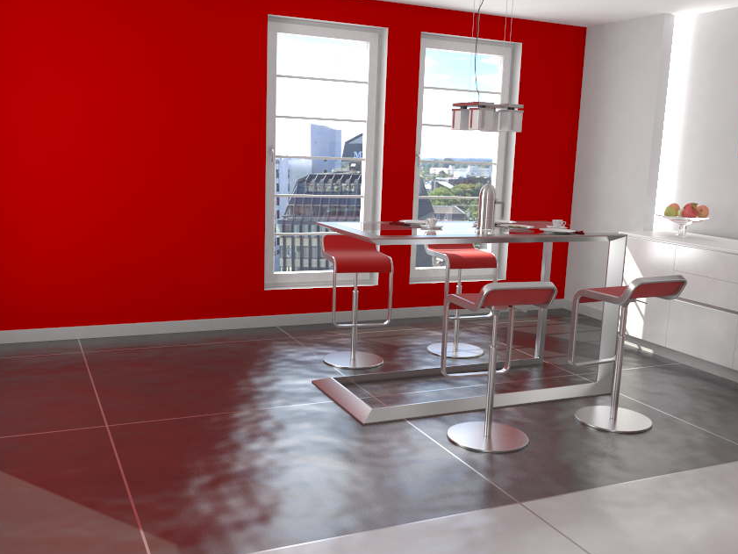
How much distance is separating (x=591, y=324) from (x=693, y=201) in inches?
52.9

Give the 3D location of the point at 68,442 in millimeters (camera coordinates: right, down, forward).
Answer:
(-1447, 798, 3755)

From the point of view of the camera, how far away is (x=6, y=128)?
17.4 feet

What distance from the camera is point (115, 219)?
5.67 meters

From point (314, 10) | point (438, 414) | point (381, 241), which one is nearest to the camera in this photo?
point (381, 241)

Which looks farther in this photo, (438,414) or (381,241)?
(438,414)

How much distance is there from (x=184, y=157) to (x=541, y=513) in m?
3.82

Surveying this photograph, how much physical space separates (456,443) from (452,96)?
3.75 metres

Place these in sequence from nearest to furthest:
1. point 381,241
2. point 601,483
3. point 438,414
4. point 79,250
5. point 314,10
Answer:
1. point 601,483
2. point 381,241
3. point 438,414
4. point 79,250
5. point 314,10

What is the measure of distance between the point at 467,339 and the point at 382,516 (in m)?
3.11

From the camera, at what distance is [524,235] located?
14.3 ft

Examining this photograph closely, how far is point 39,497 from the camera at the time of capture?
318 cm

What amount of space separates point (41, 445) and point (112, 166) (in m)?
2.49

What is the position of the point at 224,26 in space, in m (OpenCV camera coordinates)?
(-1.06, -1.83, 5.76)

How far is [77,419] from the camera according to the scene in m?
4.07

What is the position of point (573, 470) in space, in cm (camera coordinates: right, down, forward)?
(96, 91, 363)

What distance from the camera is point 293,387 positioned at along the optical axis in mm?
4727

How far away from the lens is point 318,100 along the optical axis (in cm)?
628

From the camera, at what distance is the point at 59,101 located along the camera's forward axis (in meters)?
5.40

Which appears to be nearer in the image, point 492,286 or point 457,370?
point 492,286

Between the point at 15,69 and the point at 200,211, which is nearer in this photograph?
the point at 15,69

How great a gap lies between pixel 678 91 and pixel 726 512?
4.15 meters

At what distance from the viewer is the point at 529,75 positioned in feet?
22.7
